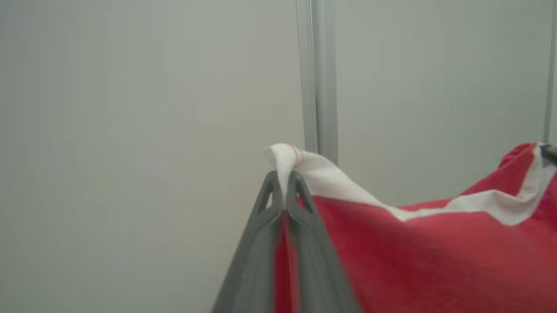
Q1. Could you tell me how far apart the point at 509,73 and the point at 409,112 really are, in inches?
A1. Around 12.6 in.

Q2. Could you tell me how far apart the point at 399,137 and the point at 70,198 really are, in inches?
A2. Around 20.5 in.

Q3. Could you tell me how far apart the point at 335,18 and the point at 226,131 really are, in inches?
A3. Around 9.8 in.

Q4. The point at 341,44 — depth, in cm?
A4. Estimated at 36.5 cm.

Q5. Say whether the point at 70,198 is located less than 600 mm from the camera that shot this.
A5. yes

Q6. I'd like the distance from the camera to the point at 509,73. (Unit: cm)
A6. I'd say 48.5 cm.

